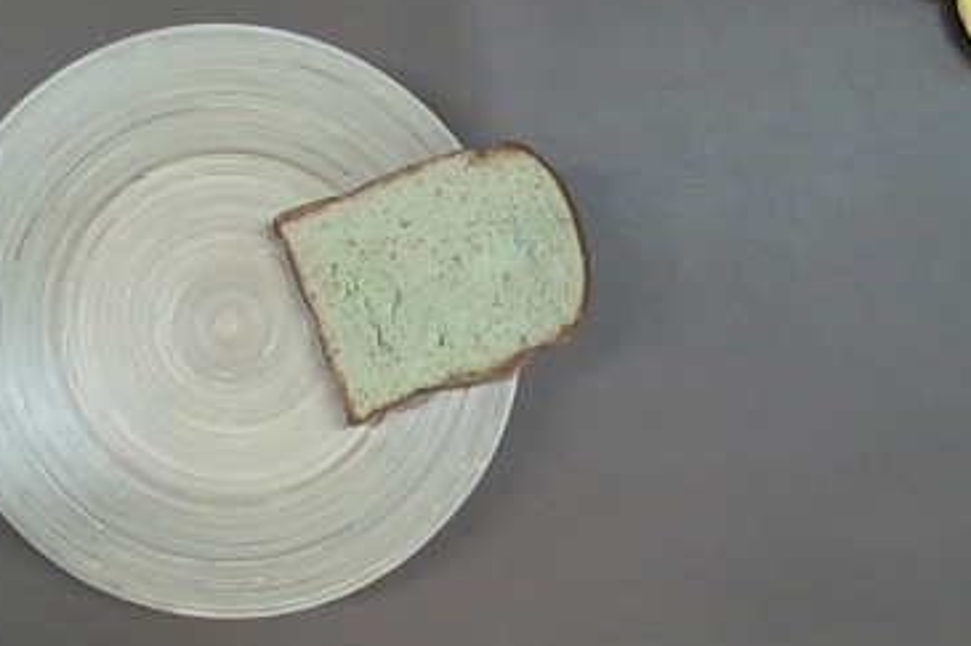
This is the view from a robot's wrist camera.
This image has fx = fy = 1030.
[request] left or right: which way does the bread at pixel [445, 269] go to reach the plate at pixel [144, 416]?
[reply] left
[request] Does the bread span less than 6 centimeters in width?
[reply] No.
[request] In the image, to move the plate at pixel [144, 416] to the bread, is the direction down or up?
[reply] up
